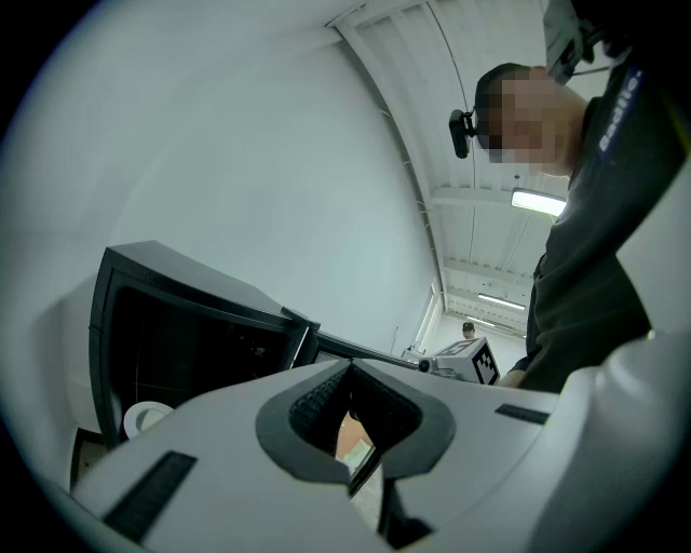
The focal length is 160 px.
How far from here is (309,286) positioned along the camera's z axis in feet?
3.087

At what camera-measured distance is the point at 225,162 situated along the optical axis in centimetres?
47.4

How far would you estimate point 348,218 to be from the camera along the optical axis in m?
1.067

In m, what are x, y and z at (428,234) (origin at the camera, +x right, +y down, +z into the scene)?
(1.298, -0.673, 2.425)

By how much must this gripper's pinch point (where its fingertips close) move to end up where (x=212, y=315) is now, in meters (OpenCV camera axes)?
(-0.219, 0.008, 0.099)

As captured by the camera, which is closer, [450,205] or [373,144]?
[373,144]

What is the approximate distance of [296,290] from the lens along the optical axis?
876mm

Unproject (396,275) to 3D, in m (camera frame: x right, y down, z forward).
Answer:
(0.564, -0.008, 1.814)

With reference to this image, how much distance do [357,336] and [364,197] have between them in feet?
3.901

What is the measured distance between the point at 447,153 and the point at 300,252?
1778 millimetres

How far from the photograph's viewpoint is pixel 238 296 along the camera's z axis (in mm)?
289

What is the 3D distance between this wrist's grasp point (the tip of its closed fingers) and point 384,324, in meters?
1.864

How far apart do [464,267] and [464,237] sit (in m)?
0.842

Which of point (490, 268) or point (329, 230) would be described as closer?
point (329, 230)

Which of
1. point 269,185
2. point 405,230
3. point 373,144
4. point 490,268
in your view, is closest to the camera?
point 269,185

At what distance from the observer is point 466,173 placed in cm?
136.7

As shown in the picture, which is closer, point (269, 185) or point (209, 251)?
point (209, 251)

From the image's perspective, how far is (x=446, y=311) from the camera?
4198 mm

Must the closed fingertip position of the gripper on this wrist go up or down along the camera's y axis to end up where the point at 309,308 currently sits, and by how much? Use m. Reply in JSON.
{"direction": "down", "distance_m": 0.140}

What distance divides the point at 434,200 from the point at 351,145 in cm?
133.4

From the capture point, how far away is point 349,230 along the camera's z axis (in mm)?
1095

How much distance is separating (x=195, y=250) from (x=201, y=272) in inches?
10.96

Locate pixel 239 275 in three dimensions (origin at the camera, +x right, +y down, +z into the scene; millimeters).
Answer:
(-468, -3, 631)

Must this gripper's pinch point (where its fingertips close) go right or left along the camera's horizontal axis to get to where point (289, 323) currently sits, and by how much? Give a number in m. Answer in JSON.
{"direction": "left", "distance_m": 0.131}

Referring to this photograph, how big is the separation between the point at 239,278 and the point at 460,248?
10.689 feet

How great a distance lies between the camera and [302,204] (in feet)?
2.607

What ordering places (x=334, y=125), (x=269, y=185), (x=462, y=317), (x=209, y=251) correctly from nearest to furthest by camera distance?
1. (x=209, y=251)
2. (x=269, y=185)
3. (x=334, y=125)
4. (x=462, y=317)
